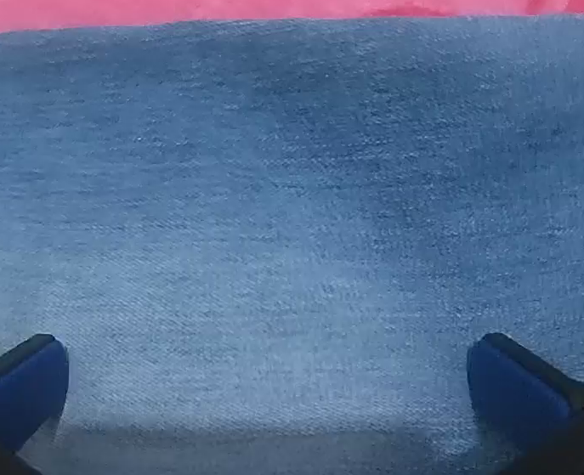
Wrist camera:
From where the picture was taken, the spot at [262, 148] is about 167 millimeters away.
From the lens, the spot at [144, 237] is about 158 millimeters away.
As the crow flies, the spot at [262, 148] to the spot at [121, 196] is 39 millimeters.
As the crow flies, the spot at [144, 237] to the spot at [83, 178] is 25 millimeters.
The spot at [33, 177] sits 164 millimeters from the camera.
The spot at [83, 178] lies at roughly 165 millimeters from the camera.
